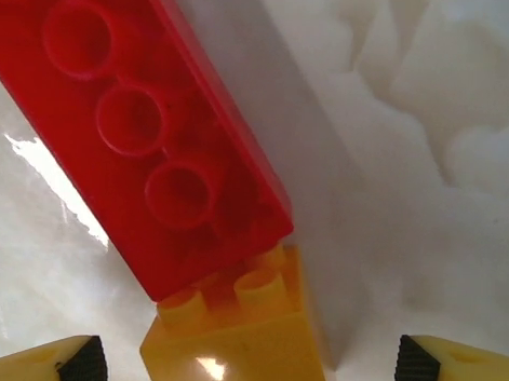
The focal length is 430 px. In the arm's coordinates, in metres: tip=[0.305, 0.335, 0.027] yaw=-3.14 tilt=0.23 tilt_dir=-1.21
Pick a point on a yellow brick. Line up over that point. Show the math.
Yellow brick: at (239, 365)
Where the gripper would land: (252, 357)
Gap right in the picture ~ -0.001 m
Gap up in the picture ~ 0.008 m
Picture right, in the arm's axes = (cos(yaw), sin(yaw)) = (cos(-3.14), sin(-3.14)) = (-1.000, -0.002)
Picture up, in the arm's axes = (-sin(yaw), cos(yaw)) = (0.002, -1.000)
Move = gap right * picture right + gap up * picture up = -0.001 * (-1.000, -0.002) + 0.008 * (0.002, -1.000) = (0.001, -0.008) m
Goal = tip + move = (0.305, 0.335) + (0.001, -0.008) = (0.306, 0.327) m
Length of the move = sqrt(0.001**2 + (-0.008)**2) = 0.008 m
Already lined up (within 0.02 m)? 0.008 < 0.02, so yes
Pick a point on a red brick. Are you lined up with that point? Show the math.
Red brick: at (120, 117)
Where the gripper would land: (252, 357)
Gap right in the picture ~ -0.023 m
Gap up in the picture ~ 0.052 m
Picture right, in the arm's axes = (cos(yaw), sin(yaw)) = (cos(-3.14), sin(-3.14)) = (-1.000, -0.002)
Picture up, in the arm's axes = (-sin(yaw), cos(yaw)) = (0.002, -1.000)
Move = gap right * picture right + gap up * picture up = -0.023 * (-1.000, -0.002) + 0.052 * (0.002, -1.000) = (0.023, -0.052) m
Goal = tip + move = (0.305, 0.335) + (0.023, -0.052) = (0.328, 0.283) m
Length of the move = sqrt(0.023**2 + (-0.052)**2) = 0.057 m
Lined up (within 0.02 m)? 0.057 >= 0.02, so no
